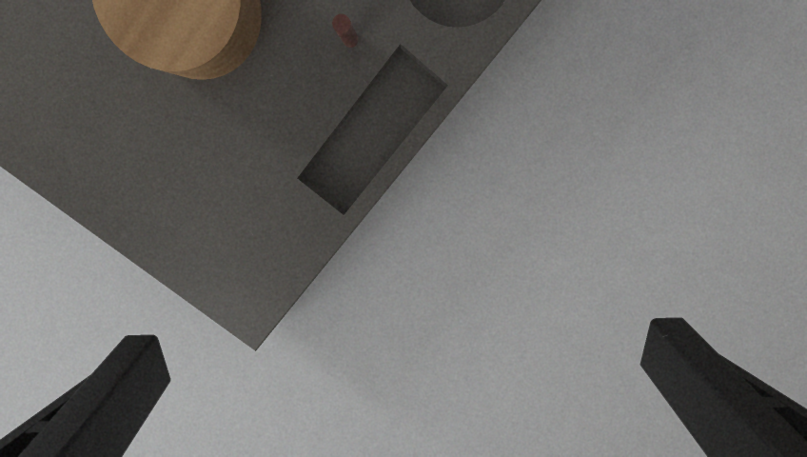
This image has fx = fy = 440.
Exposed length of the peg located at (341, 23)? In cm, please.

1.7

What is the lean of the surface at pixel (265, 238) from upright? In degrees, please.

90

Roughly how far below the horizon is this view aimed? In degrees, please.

78

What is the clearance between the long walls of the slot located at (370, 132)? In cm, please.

1.7

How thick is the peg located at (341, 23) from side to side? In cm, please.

0.4

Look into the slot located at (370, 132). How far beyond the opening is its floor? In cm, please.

0.7

